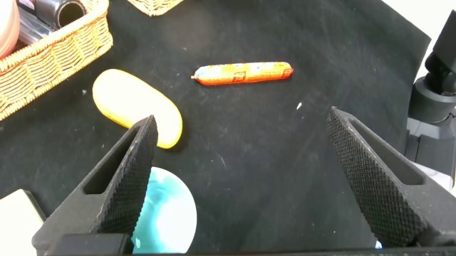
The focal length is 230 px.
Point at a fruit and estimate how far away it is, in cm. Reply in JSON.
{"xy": [139, 107], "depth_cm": 25.9}
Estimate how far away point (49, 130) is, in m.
0.258
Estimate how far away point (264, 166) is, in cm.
31.6
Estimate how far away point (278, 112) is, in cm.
36.2
